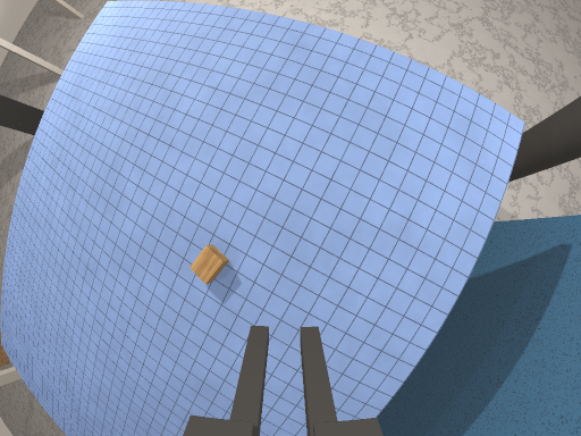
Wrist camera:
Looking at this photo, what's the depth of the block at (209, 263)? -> 30.5 centimeters.
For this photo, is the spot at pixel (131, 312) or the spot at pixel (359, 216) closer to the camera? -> The spot at pixel (359, 216).
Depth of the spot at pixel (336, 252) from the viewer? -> 29.4 centimeters.
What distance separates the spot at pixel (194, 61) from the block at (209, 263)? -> 27.5 centimeters.
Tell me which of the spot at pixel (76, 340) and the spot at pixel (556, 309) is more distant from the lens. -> The spot at pixel (76, 340).
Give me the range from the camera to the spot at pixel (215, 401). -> 31.6 centimeters.
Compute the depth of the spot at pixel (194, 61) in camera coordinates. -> 34.4 centimeters.
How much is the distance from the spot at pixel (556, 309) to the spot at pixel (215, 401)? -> 55.1 centimeters.
